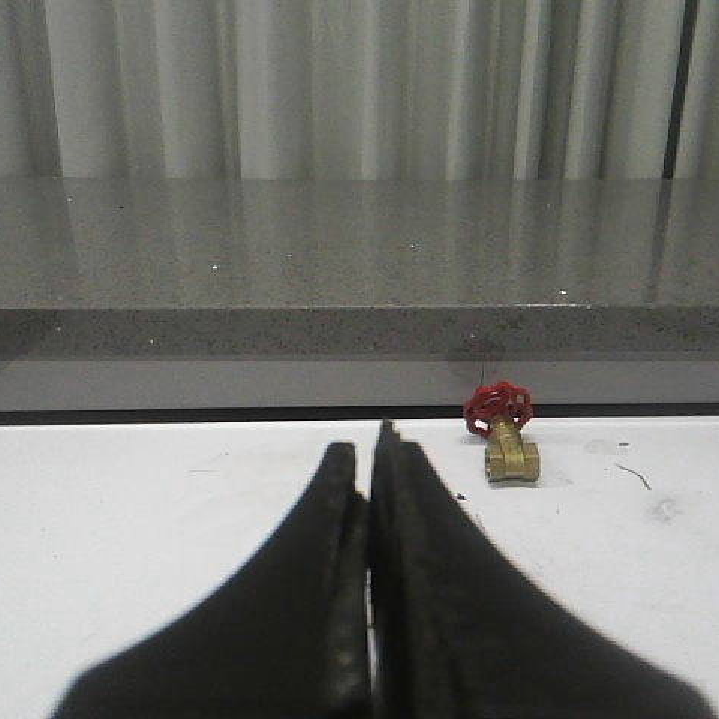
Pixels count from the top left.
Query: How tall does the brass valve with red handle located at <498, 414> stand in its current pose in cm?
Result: 4.2 cm
